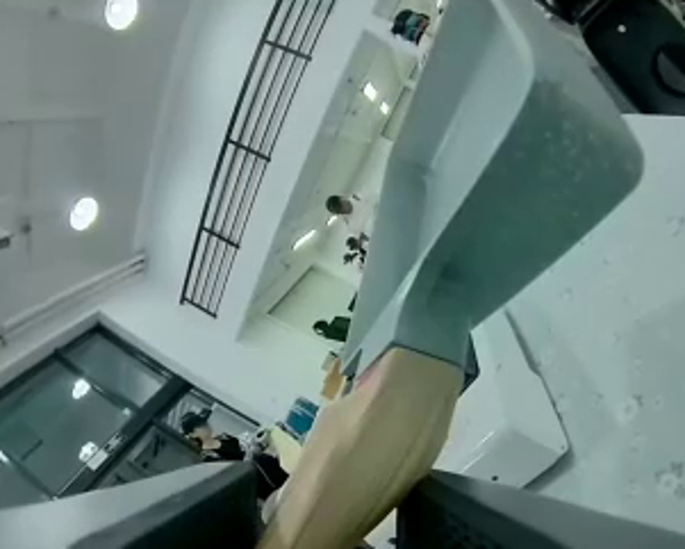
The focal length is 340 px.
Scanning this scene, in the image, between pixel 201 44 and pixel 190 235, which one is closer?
pixel 201 44

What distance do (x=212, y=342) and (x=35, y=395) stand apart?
299.8 cm

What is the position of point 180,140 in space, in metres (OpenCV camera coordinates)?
(-2.657, -2.260, 5.208)

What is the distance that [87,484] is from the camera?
3.143 meters

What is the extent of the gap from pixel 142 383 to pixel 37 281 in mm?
2528

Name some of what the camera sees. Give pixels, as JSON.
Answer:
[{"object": "handle", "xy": [335, 495]}]

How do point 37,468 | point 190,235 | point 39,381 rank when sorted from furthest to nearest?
point 190,235 → point 39,381 → point 37,468

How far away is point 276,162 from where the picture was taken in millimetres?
4838

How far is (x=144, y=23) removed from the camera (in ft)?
13.820

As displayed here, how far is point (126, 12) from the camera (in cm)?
334.4

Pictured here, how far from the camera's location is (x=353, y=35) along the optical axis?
12.944ft

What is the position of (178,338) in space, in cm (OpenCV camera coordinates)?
(-284.0, 108.6, 551.5)

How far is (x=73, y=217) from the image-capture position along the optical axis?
4343 mm

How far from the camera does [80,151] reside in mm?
4608

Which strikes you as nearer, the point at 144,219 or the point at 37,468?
the point at 37,468

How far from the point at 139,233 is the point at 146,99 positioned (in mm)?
2496

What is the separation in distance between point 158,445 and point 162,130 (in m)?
5.010

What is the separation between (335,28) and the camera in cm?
395.8
